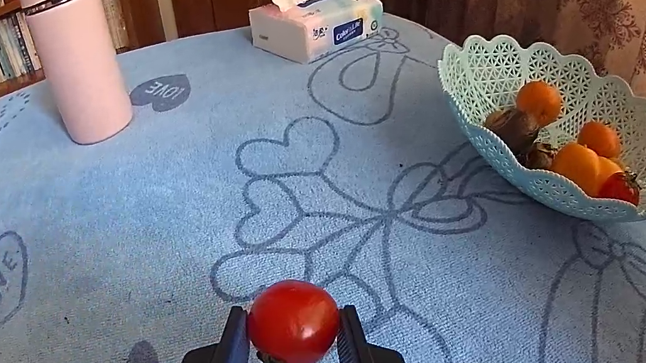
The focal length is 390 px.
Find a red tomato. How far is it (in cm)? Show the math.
Position in the image: (295, 318)
Opposite edges: (250, 341), (337, 306)
Size in the image = sqrt((337 - 250)**2 + (341 - 306)**2) = 94 px
True size ~ 2.9 cm
Depth = focal length * true size / size in the image = 390 * 2.9 / 94 = 12.0 cm
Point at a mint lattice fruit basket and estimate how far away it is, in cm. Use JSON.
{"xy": [483, 75], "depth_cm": 28.7}
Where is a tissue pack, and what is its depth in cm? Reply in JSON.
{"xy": [315, 15], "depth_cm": 34.8}
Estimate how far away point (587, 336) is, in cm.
15.0
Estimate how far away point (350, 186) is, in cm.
23.6
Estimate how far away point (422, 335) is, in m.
0.165
